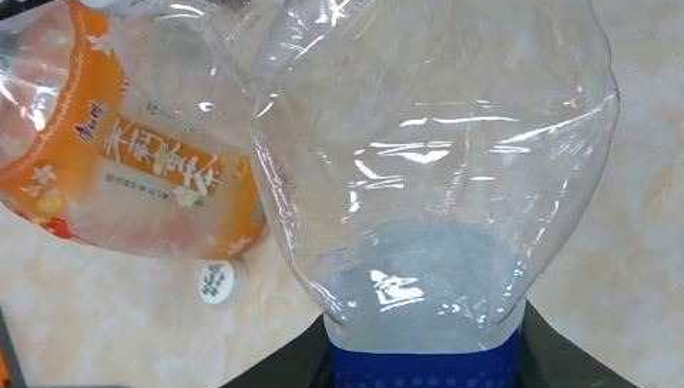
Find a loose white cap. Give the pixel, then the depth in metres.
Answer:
(221, 283), 0.382 metres

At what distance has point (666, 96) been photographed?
26.5 cm

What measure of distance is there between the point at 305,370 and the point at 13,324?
496mm

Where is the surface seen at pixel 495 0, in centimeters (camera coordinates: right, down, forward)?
(2.3, -2.9, 9.1)

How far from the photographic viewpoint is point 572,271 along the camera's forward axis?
0.269 meters

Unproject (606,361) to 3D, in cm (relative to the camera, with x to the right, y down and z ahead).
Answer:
(11.4, 7.2, 25.0)

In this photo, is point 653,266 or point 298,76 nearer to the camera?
point 298,76

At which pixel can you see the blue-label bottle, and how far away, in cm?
[431, 127], 9.0 cm

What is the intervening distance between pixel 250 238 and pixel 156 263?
101mm

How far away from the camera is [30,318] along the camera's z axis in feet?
1.652

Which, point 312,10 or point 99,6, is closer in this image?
point 312,10

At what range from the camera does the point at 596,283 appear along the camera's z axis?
10.28 inches

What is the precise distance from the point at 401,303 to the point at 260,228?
0.960ft

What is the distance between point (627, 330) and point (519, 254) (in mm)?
192

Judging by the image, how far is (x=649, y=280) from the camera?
0.814 ft

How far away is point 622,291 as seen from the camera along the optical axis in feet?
0.833

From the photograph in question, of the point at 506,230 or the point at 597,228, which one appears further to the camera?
the point at 597,228

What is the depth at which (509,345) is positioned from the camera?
88 mm

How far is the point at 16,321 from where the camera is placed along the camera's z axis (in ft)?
1.688
